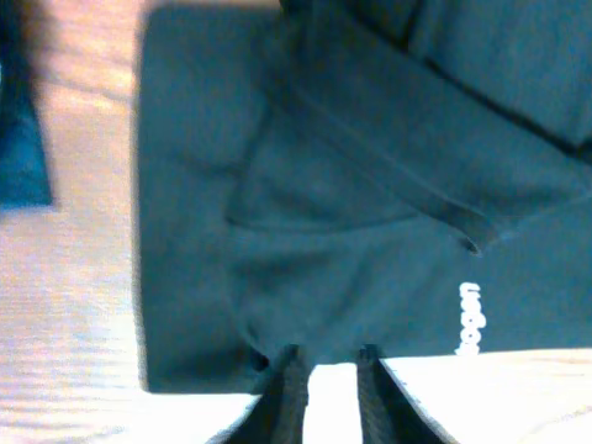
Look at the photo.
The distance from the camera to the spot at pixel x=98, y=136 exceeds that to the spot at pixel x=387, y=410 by 16 centimetres.
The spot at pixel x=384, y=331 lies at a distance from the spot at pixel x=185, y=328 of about 11 centimetres.
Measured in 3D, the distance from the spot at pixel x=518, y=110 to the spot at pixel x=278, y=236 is 15 centimetres.
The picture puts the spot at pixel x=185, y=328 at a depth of 23 centimetres.
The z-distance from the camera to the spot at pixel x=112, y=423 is 24 centimetres.
